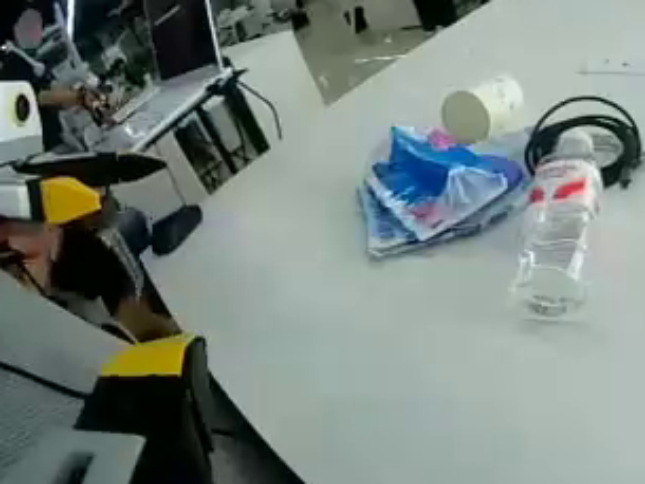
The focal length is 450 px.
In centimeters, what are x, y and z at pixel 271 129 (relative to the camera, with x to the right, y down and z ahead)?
(-27.1, -55.0, 222.3)

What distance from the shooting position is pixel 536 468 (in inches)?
7.94

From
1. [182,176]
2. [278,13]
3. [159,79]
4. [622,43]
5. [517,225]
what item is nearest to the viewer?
[517,225]

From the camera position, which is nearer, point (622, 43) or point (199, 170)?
point (622, 43)

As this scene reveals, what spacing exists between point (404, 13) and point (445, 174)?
174.43 inches

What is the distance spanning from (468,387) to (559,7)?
2.797ft

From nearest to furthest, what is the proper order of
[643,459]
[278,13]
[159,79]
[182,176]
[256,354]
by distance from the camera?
[643,459] → [256,354] → [159,79] → [182,176] → [278,13]

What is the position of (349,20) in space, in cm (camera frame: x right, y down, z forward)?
(22.7, -265.5, 495.3)

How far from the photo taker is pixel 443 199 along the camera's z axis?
372 mm

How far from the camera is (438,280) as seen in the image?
349 mm

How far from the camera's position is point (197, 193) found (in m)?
2.00

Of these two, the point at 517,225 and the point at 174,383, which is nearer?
the point at 174,383

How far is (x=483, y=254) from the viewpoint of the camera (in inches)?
13.59

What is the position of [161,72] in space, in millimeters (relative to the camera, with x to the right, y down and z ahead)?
(-416, -378, 995)

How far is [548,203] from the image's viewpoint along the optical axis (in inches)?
10.87

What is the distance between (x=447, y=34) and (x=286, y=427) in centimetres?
87.2

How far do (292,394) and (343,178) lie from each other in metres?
0.31

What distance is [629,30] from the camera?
517 millimetres

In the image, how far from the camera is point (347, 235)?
46.0 cm

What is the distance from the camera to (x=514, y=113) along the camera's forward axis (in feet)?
1.60

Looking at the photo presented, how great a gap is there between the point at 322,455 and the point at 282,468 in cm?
4.2

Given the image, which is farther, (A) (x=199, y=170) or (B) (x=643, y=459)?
(A) (x=199, y=170)

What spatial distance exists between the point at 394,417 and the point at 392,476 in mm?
43
